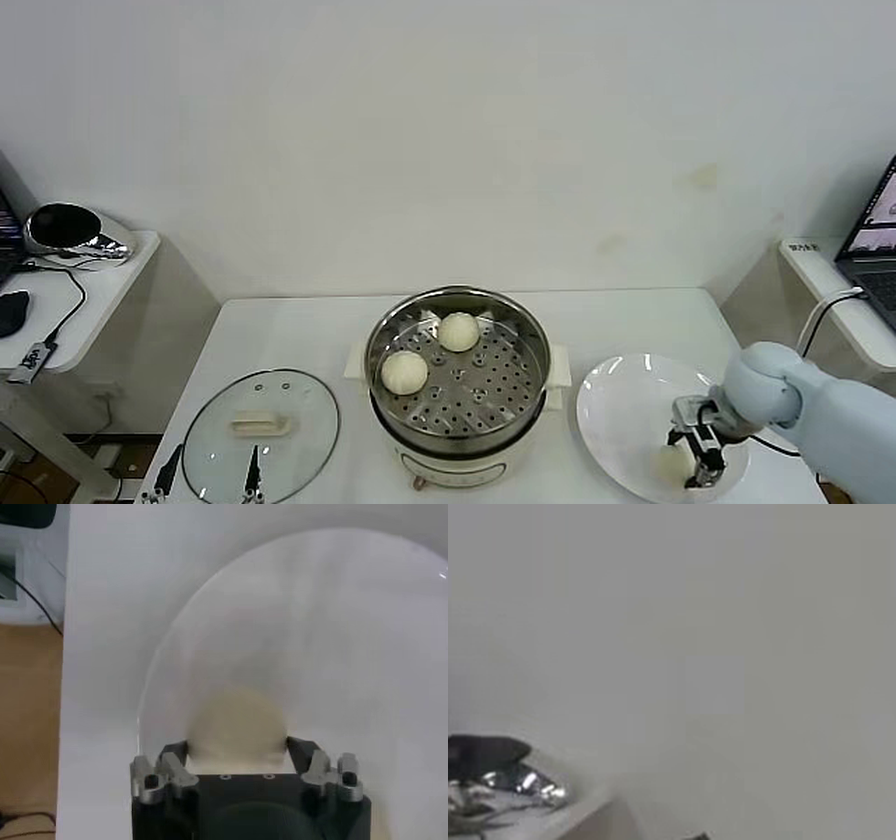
Operator: How far away from the viewer does the point at (672, 698) sit? Give it in mm.
Robot: roughly 711 millimetres
Operator: Under 1500 millimetres from the camera, the point at (520, 818)?
Robot: yes
Operator: What distance is there between the point at (520, 818) and the point at (883, 837)? Give it in mm.
Robot: roughly 395 millimetres
Operator: Camera distance of the point at (606, 747)? Give it in mm.
Robot: roughly 741 millimetres
Operator: From where this photo was taken, how far away is the point at (883, 837)? Give it in mm.
Robot: roughly 648 millimetres
